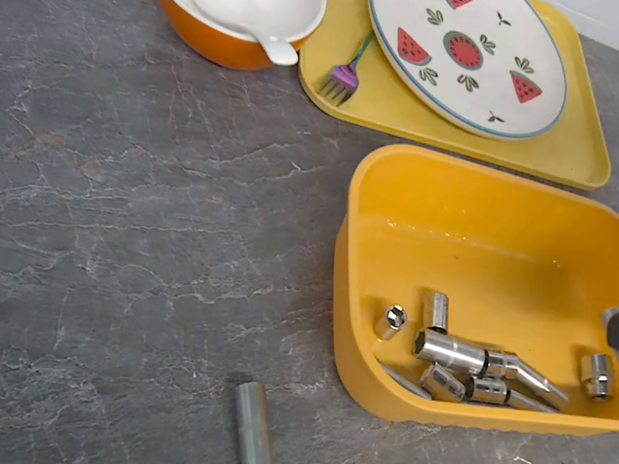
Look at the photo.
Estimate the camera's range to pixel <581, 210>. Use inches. 15.2 inches
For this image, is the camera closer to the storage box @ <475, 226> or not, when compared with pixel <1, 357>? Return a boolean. False
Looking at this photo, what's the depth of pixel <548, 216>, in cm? 39.2 centimetres
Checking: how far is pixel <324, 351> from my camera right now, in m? 0.340 metres
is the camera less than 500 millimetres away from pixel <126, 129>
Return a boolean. True
